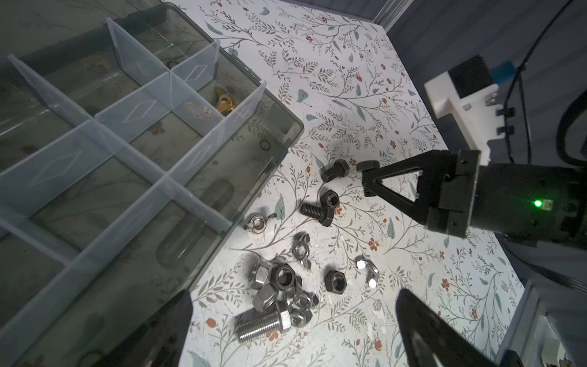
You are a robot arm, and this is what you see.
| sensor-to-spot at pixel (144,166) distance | 16.5 cm. |
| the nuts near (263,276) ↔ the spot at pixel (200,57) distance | 21.8 cm. |
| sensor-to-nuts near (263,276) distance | 19.9 cm. |
